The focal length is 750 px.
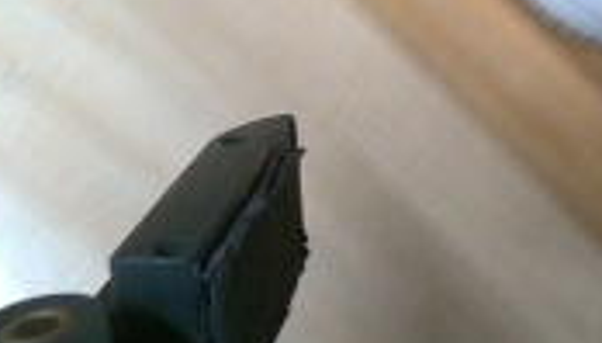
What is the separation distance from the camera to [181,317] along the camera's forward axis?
0.07 m

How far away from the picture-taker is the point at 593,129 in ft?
0.49

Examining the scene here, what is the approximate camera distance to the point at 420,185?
148 millimetres

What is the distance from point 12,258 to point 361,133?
66mm

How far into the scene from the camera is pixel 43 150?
5.98 inches

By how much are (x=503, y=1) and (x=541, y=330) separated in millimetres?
69

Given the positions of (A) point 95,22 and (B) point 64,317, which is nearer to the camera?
(B) point 64,317

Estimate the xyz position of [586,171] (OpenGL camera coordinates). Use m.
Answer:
(0.058, 0.000, -0.146)

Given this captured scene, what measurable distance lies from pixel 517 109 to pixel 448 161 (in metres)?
0.02

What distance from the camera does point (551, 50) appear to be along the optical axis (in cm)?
15.3

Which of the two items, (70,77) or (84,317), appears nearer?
(84,317)

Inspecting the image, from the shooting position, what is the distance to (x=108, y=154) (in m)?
0.15

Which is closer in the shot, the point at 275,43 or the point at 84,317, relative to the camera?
the point at 84,317

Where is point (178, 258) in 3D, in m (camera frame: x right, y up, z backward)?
(-0.010, -0.007, -0.070)

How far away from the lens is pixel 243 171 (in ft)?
0.28

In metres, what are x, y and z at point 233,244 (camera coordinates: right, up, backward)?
(-0.006, -0.007, -0.074)

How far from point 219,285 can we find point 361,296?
0.246 ft

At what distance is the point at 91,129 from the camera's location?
0.15 metres

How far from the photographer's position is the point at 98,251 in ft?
0.48

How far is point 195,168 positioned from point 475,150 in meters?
0.08
